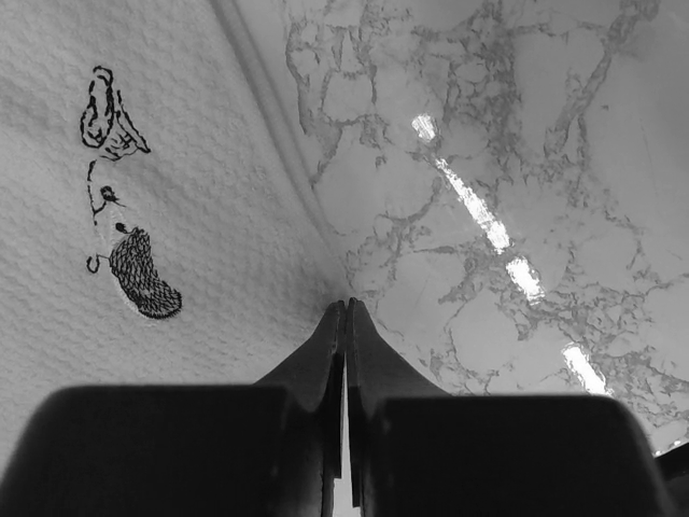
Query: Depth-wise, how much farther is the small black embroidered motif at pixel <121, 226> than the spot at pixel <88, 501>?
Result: 11 centimeters.
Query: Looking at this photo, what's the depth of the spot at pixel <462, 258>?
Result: 15 centimeters.
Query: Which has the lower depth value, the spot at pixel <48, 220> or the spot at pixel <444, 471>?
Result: The spot at pixel <444, 471>.
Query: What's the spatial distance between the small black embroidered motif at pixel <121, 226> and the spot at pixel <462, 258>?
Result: 12 centimeters.
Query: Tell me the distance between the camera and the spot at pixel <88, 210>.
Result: 14 centimeters.
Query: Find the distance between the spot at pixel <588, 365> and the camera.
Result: 16 centimeters.
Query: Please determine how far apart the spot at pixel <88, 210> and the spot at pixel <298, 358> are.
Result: 9 centimeters.
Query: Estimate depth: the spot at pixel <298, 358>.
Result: 10 centimeters.
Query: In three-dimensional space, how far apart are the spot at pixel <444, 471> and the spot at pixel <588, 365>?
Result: 16 centimeters.
